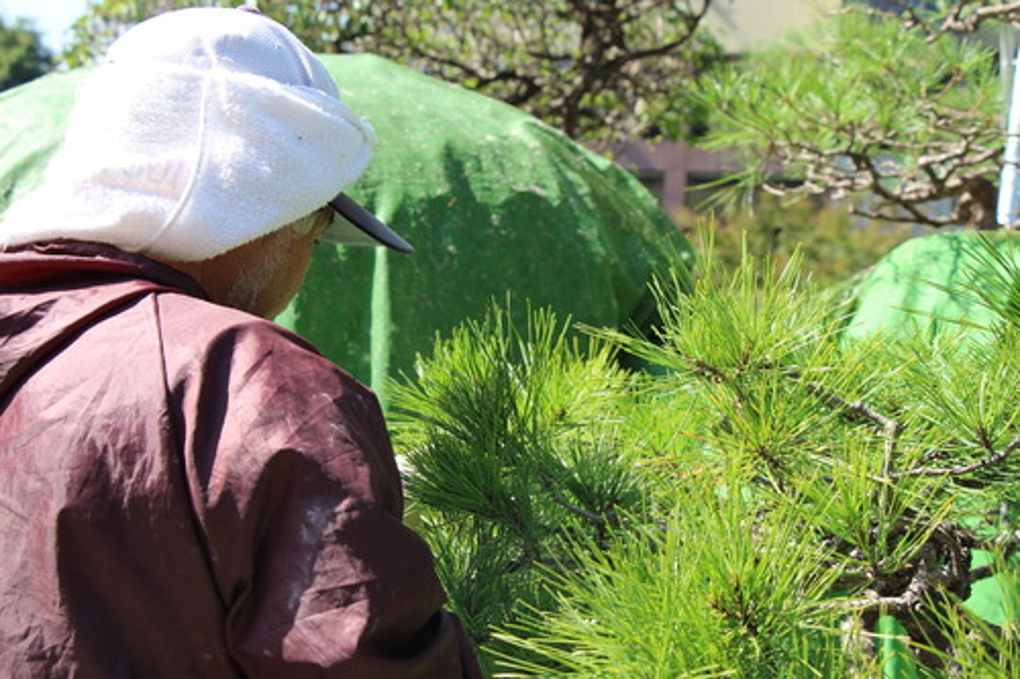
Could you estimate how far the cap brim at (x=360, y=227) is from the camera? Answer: 164.3 centimetres.
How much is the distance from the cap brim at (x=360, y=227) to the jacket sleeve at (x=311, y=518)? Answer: Roughly 40.8 centimetres.
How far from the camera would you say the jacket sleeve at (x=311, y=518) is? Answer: Maybe 131.0 centimetres.
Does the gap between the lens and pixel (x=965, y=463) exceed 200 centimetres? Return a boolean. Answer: false
